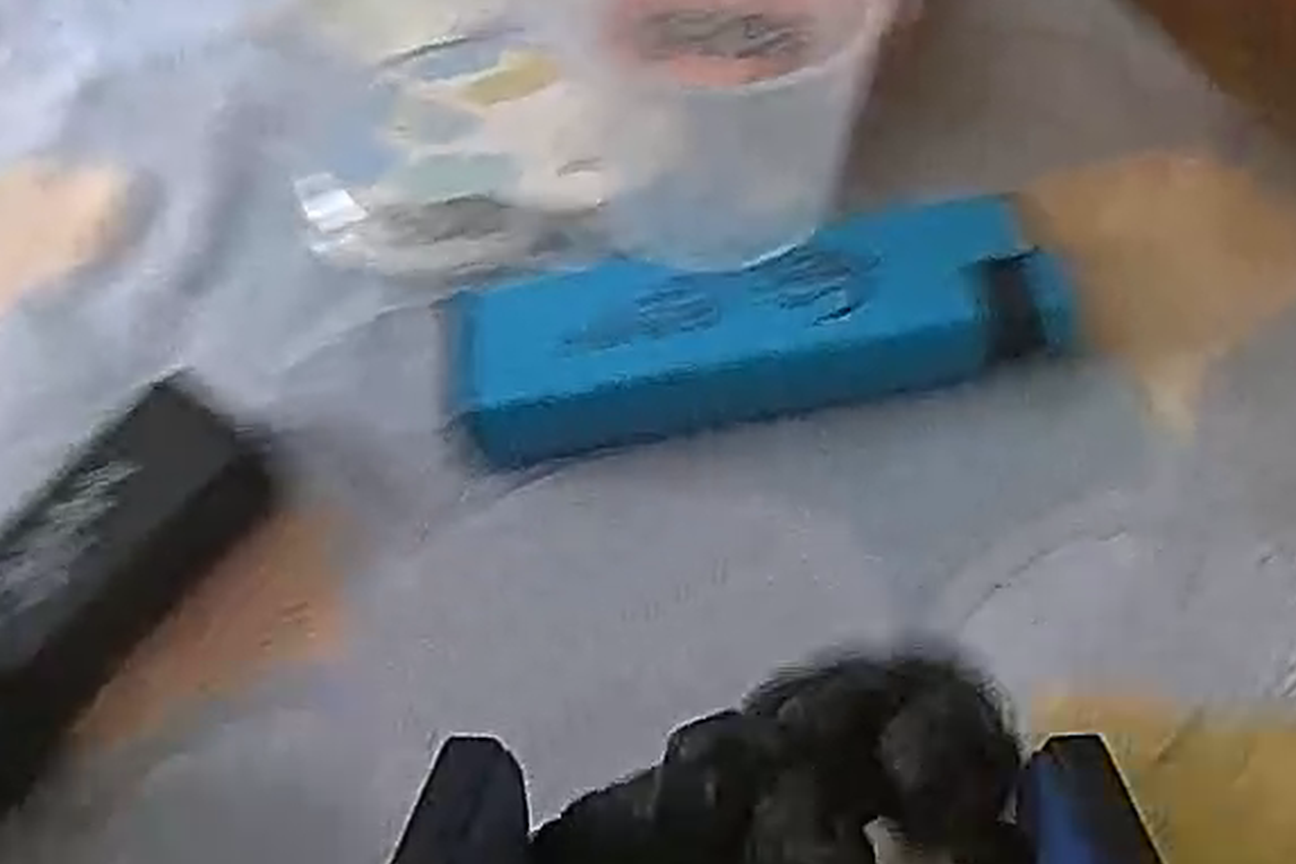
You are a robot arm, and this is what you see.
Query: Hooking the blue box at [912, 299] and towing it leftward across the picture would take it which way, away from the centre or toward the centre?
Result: toward the centre
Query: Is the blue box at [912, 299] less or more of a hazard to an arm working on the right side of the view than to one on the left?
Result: more
